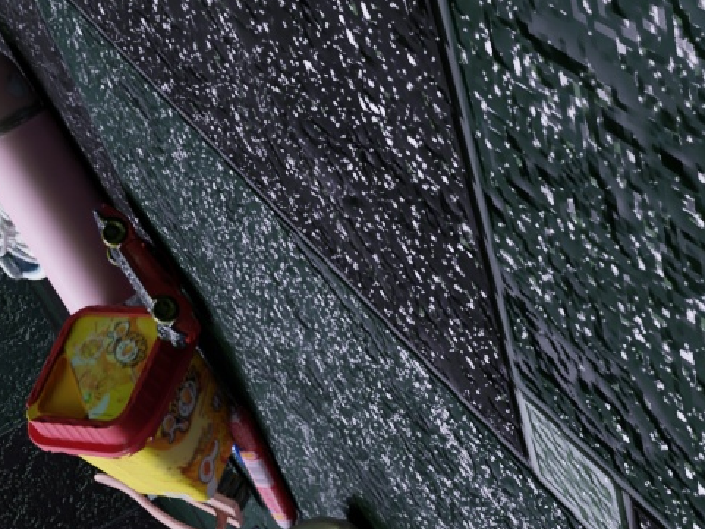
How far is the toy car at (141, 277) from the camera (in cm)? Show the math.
Opposite edges: (101, 207), (191, 345)
True span: about 10.6 cm
Span in pixels = sqrt((191 - 101)^2 + (345 - 207)^2) = 165 px
Focal length: about 1340 px
Depth = focal length * true span / span in pixels = 1340 * 10.6 / 165 = 86.1 cm
